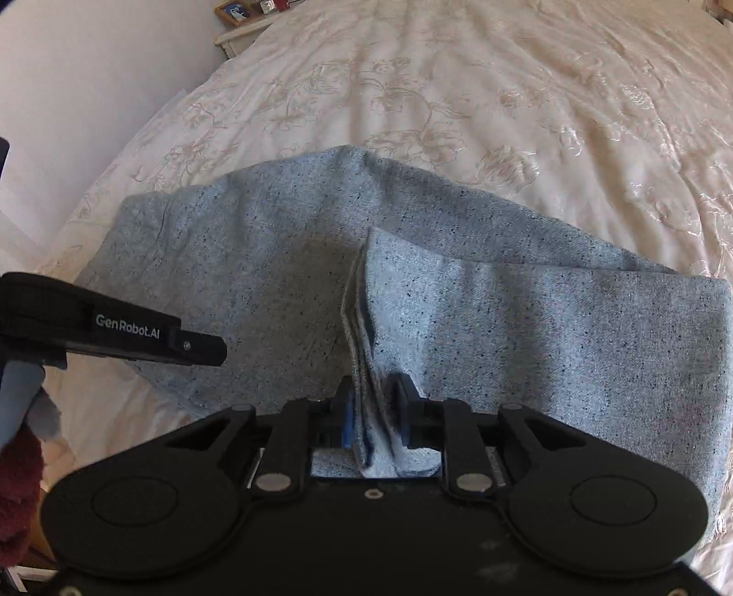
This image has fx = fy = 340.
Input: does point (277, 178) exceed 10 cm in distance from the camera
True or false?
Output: true
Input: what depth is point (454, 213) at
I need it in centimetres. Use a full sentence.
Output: Looking through the camera, point (454, 213) is about 23.5 cm away.
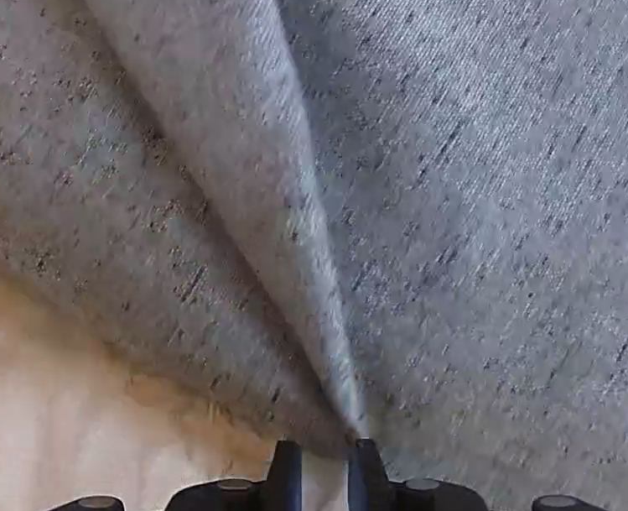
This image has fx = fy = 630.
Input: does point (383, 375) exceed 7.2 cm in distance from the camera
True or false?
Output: true
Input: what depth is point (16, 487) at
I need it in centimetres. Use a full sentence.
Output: Looking through the camera, point (16, 487) is about 17.5 cm away.
